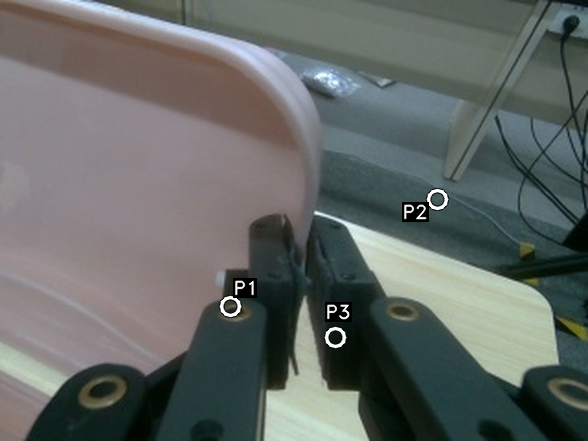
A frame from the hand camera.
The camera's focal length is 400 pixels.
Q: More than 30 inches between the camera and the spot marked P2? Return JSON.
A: {"value": true}
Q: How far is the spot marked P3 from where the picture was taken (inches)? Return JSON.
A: {"value_in": 3.1}
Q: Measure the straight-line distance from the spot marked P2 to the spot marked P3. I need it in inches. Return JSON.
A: {"value_in": 60.3}
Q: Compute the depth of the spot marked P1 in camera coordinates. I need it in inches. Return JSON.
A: {"value_in": 2.8}
